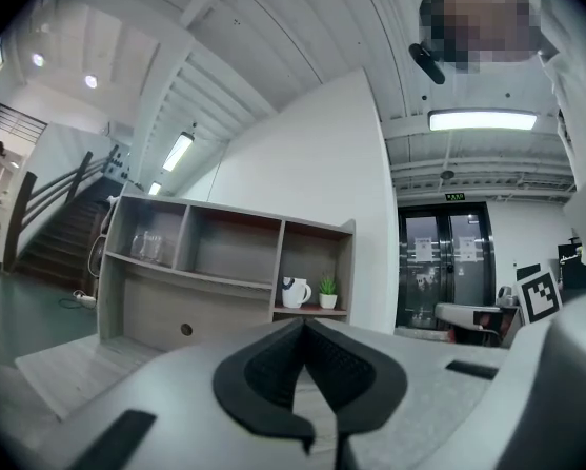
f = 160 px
Which has the lower depth value, pixel (436, 237) or the cup at (295, 291)? -> The cup at (295, 291)
quick q: pixel (338, 282) under 10 inches from the cam? Reply YES or NO. -> NO
More than 10 inches between the camera and pixel (280, 276)? Reply YES or NO. -> YES
Please tell me the depth of pixel (283, 274) as seen from the camera. (in inches) -> Approximately 23.3 inches
Range to pixel (208, 176) (inches)? -> Approximately 86.3 inches
Of pixel (413, 245) and pixel (237, 274), which sits deeper in the scene? -> Pixel (413, 245)
What's the distance between the cup at (295, 291) and pixel (280, 276) (inches)? -> Approximately 5.1 inches
